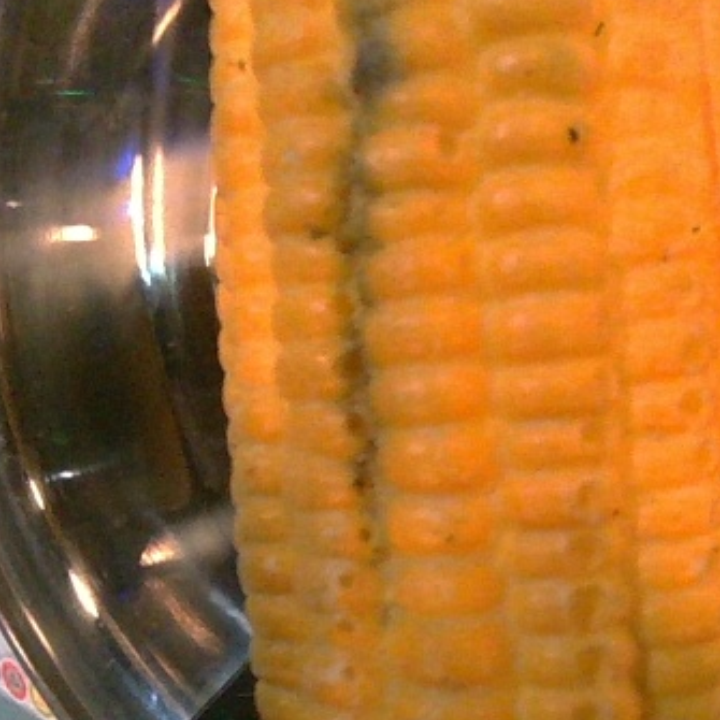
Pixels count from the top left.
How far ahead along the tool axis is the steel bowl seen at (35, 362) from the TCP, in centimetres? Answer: Approximately 11 cm.
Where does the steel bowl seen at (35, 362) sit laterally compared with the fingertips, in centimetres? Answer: 11 cm left.
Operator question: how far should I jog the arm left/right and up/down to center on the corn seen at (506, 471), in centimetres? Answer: 0 cm left, 4 cm up.
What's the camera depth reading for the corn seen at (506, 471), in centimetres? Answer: Approximately 6 cm.
